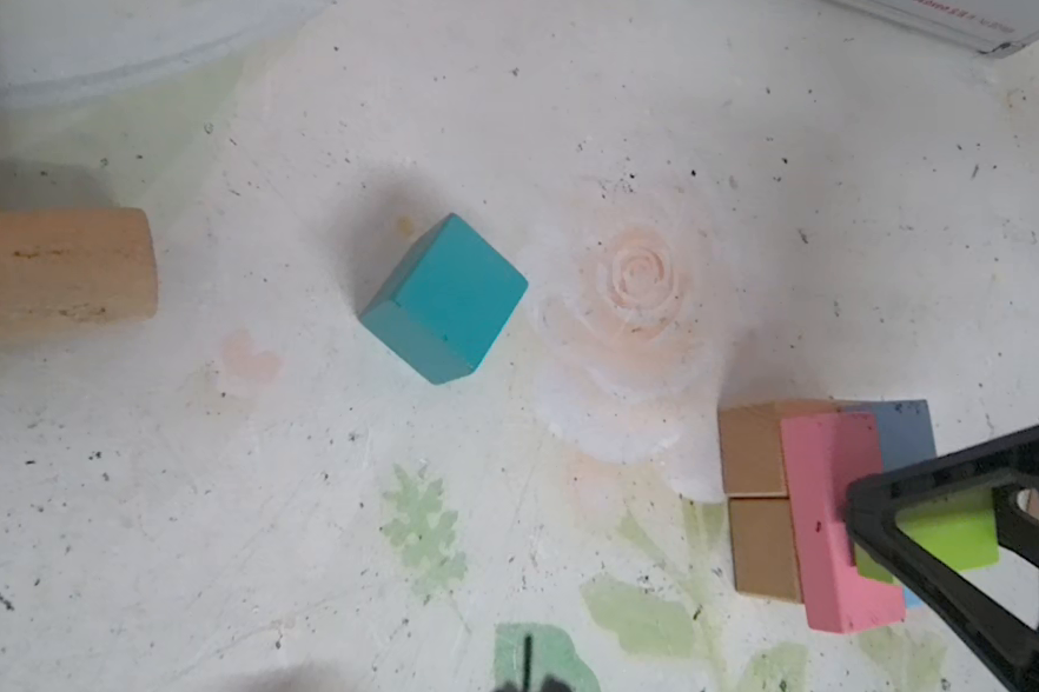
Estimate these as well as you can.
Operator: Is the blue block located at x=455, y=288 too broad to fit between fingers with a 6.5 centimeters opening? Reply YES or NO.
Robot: NO
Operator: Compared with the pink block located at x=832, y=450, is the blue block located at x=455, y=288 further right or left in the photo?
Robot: left
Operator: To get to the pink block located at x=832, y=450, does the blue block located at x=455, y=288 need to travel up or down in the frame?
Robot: down
